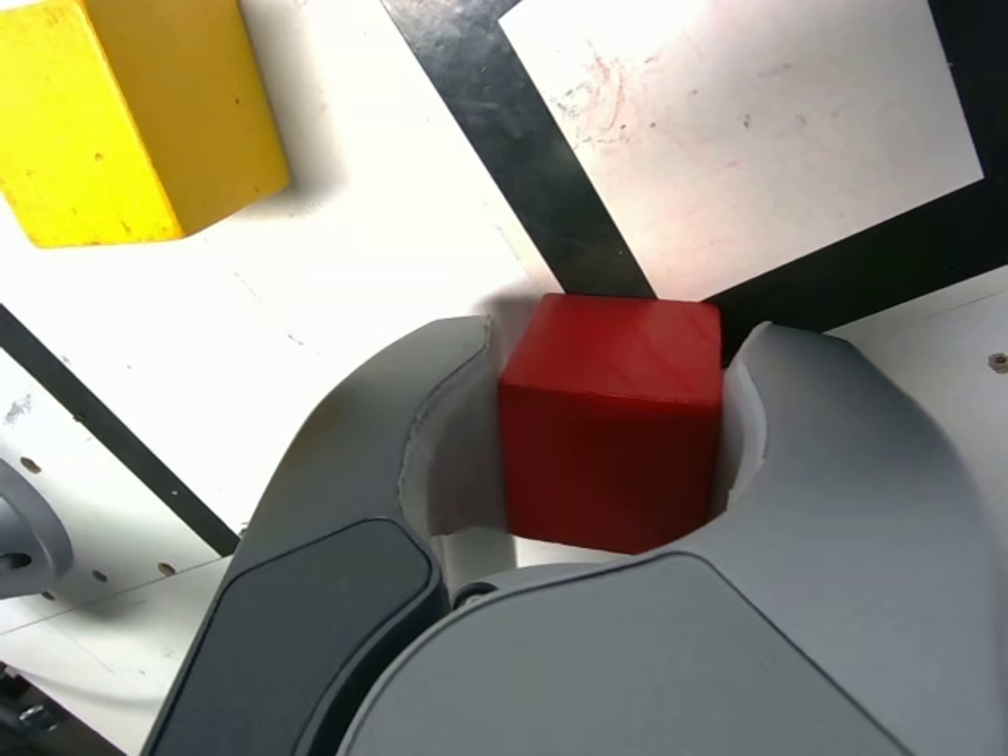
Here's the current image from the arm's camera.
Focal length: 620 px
The yellow cube at (137, 129), as compared with the red cube at (610, 381), is found further to the left in the image.
The way the red cube at (610, 381) must go, vertically in the frame, to land at the yellow cube at (137, 129) is up.
